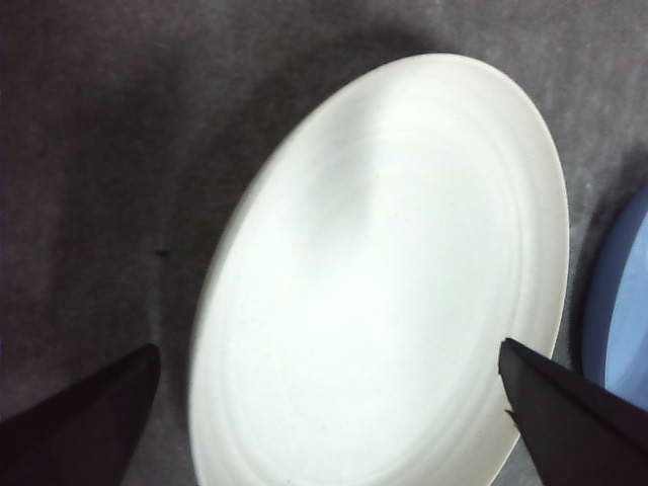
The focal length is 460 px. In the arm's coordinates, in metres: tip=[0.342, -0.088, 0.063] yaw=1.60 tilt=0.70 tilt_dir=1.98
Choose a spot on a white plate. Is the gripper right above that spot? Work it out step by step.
White plate: pixel (395, 243)
Spot straight below the gripper: (265, 323)
Error right in the image ~ 0.061 m
Error up in the image ~ 0.022 m
Image right, in the arm's axes = (cos(yaw), sin(yaw)) = (cos(1.60), sin(1.60)) = (-0.029, 1.000)
Image up, in the arm's axes = (-sin(yaw), cos(yaw)) = (-1.000, -0.029)
Move = error right * image right + error up * image up = 0.061 * (-0.029, 1.000) + 0.022 * (-1.000, -0.029) = (-0.024, 0.060) m
Target = tip + move = (0.342, -0.088) + (-0.024, 0.060) = (0.318, -0.028) m
Distance to move = sqrt((-0.024)**2 + 0.060**2) = 0.065 m
Lined up (within 0.02 m)? 0.065 >= 0.02, so no
